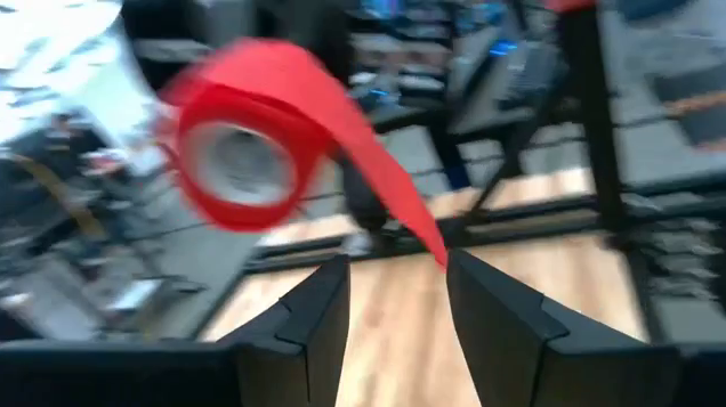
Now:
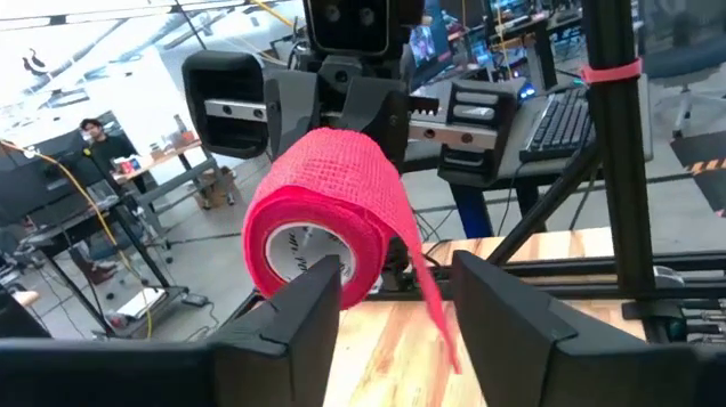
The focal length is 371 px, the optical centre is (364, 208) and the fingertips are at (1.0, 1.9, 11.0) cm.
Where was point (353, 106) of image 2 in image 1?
[288, 22]
